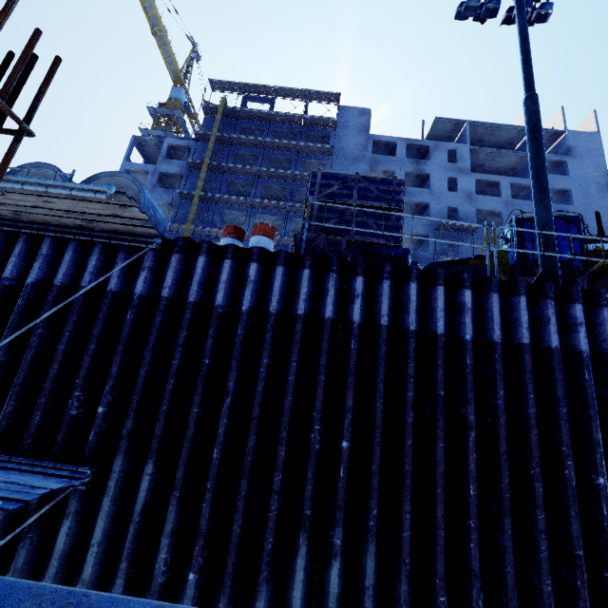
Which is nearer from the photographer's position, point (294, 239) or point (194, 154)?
point (294, 239)

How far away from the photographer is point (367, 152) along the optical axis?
35.9 metres

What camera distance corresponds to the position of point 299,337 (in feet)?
17.5

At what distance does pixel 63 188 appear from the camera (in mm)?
4457

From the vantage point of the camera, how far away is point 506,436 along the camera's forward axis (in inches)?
193

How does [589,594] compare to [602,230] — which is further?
[602,230]

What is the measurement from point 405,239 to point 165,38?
1903 inches

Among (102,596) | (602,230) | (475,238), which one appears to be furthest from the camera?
(475,238)

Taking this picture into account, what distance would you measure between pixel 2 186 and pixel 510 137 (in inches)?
1973

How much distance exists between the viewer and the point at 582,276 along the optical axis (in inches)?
360

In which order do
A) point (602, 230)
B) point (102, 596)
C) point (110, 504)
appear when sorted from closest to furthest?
point (102, 596)
point (110, 504)
point (602, 230)

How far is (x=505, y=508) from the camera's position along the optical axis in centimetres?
459

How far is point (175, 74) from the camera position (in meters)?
52.7

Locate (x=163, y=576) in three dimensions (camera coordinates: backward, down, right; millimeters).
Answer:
(-4344, 3889, -2002)

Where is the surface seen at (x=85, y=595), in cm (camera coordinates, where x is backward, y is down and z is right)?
(-102, 97, -73)

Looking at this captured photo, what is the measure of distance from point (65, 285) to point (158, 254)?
5.73 ft

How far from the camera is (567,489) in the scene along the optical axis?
4.68 meters

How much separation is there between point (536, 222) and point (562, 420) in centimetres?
450

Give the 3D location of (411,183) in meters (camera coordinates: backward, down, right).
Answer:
(-37.81, -14.95, 13.41)

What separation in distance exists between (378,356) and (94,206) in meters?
5.29

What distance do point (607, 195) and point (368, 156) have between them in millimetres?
27347

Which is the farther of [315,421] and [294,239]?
[294,239]

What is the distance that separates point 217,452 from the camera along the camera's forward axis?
188 inches
